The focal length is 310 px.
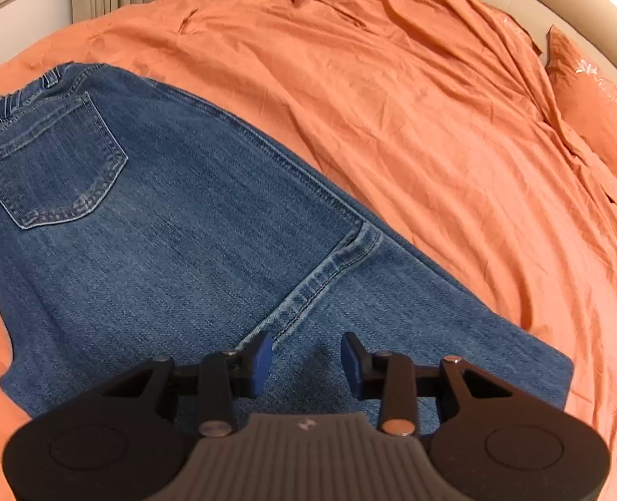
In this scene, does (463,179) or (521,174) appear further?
(521,174)

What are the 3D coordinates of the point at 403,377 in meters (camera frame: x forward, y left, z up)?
(0.079, -0.026, -0.035)

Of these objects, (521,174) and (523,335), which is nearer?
(523,335)

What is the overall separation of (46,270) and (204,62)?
29.4cm

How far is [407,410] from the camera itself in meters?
0.06

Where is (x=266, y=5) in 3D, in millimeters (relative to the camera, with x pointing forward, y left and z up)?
(515, 92, 536)

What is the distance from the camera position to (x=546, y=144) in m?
0.44

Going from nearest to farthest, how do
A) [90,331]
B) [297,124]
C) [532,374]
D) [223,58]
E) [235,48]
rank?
[90,331]
[532,374]
[297,124]
[223,58]
[235,48]

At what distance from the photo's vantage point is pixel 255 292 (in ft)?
0.63

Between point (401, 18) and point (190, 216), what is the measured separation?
700 mm

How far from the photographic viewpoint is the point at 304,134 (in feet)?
0.92

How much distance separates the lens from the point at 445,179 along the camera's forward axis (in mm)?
304

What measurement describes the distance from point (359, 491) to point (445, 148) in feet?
1.25

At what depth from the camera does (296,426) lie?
0.06m

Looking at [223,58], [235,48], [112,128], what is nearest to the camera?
[112,128]

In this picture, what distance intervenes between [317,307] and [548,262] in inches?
11.21

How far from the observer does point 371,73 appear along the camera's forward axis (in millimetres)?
408

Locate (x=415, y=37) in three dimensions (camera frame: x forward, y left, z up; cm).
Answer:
(57.0, -24.8, 50.3)

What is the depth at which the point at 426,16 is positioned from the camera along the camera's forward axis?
0.56m

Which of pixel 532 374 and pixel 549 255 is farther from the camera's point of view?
pixel 549 255

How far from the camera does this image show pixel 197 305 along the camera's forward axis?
17.9cm

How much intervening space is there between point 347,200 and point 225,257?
0.10 metres

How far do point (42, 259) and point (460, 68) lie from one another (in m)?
0.76
